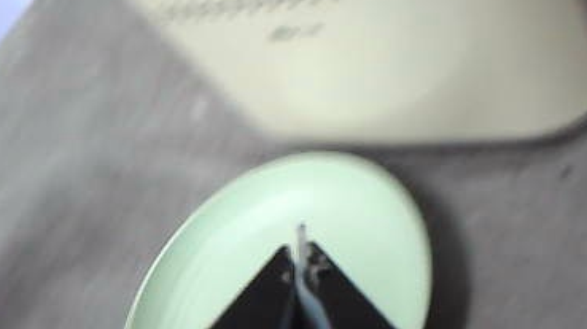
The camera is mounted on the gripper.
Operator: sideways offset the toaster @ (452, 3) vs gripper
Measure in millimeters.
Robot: 67 mm right
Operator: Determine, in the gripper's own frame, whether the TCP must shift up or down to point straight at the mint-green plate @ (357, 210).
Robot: down
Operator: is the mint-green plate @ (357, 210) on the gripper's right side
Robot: yes
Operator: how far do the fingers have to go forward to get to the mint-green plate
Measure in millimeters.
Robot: roughly 261 mm
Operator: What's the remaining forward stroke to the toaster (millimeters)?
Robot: roughly 197 mm
